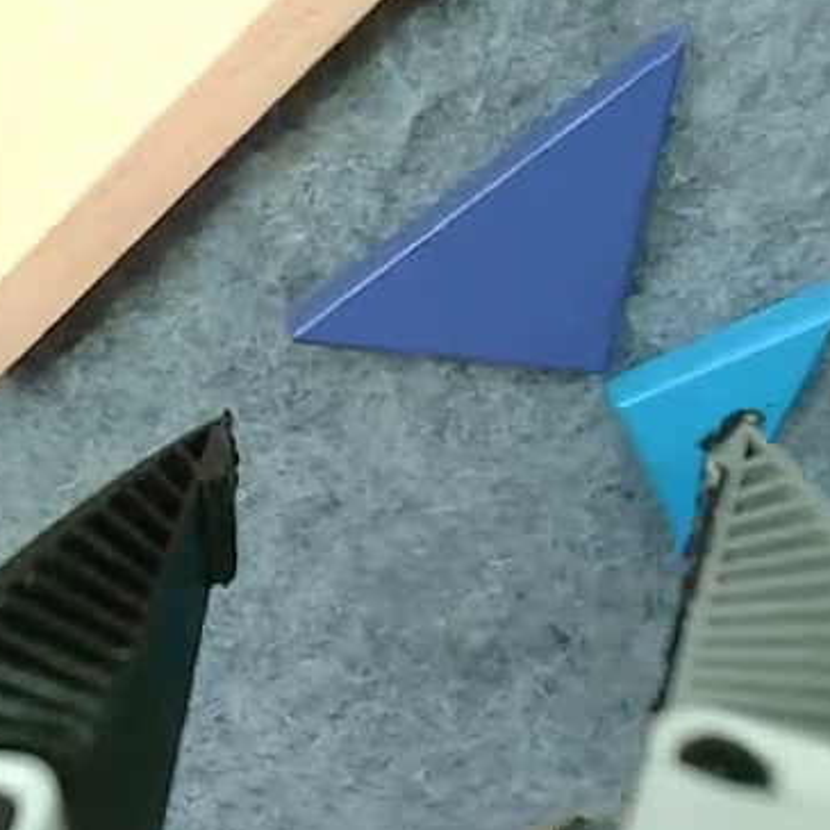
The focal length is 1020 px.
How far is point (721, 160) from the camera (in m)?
0.142
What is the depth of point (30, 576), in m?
0.098
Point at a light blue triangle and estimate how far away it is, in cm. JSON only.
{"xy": [674, 399], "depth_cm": 14.7}
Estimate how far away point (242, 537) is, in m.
0.169
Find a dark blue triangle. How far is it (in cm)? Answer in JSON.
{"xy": [512, 269], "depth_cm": 14.0}
